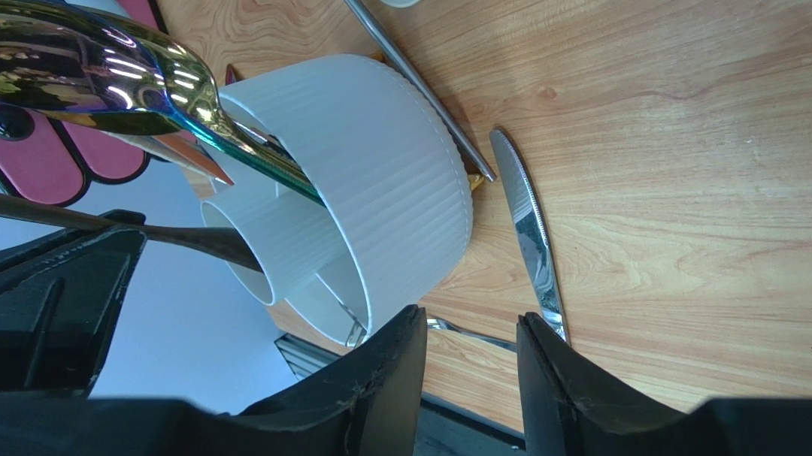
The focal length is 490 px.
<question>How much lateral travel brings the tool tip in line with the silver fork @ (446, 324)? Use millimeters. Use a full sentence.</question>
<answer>With respect to the gripper tips, the lateral displacement of the silver fork @ (446, 324) is 21mm to the left.</answer>
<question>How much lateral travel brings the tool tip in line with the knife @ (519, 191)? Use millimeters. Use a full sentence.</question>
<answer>With respect to the gripper tips, the lateral displacement of the knife @ (519, 191) is 25mm to the right.</answer>
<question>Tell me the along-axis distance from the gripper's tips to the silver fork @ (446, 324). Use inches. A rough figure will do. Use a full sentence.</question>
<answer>For the fingertips to be even with the silver fork @ (446, 324), the arm must advance 5in.</answer>
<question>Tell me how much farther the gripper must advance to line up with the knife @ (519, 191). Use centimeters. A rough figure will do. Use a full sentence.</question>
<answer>The along-axis distance from the fingertips to the knife @ (519, 191) works out to 11cm.</answer>
